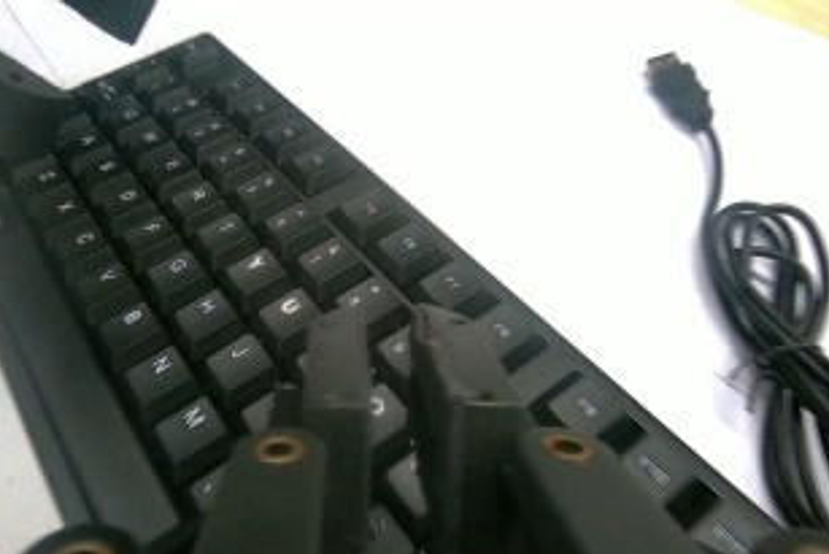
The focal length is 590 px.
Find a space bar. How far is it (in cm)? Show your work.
Position in the image: (122, 490)
Opposite edges: (41, 404), (101, 373)
Span in pixels = √((101 − 41)² + (404 − 373)²) = 68 px
True span ≈ 1.7 cm
Depth = focal length × true span / span in pixels = 590 × 1.7 / 68 = 14.8 cm
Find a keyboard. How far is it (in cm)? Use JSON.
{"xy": [160, 247], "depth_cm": 17.7}
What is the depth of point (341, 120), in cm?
24.2
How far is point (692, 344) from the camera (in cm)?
17.4
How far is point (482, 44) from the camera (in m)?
0.271
